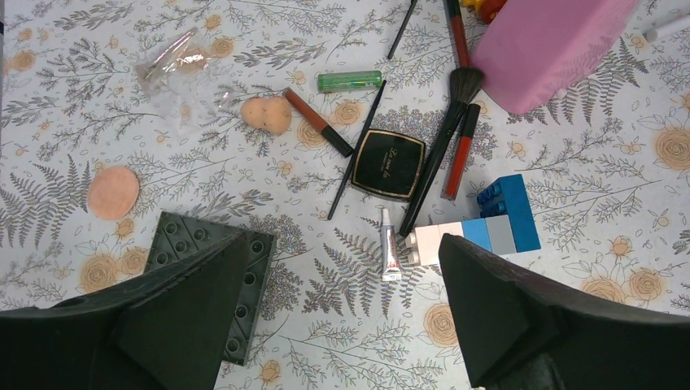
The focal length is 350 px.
Question: If a banner gradually covered the image from the bottom up, which of the black square compact or the green tube would be hidden first?
Answer: the black square compact

Question: If you scatter-plot the objects' pixel coordinates on matplotlib's default y-up axes without inverting them, which of the black square compact or the green tube is plotted higher?
Answer: the black square compact

